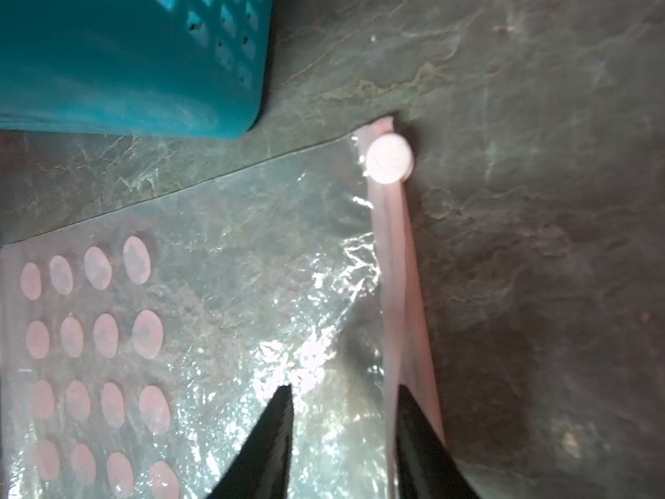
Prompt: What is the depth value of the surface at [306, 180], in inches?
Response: 4.8

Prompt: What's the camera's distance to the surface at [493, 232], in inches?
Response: 3.6

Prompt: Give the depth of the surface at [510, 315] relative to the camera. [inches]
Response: 3.6

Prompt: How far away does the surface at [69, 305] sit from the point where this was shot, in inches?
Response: 7.9

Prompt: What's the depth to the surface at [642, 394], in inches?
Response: 3.1

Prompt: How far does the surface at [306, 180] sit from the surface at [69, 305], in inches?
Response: 7.8

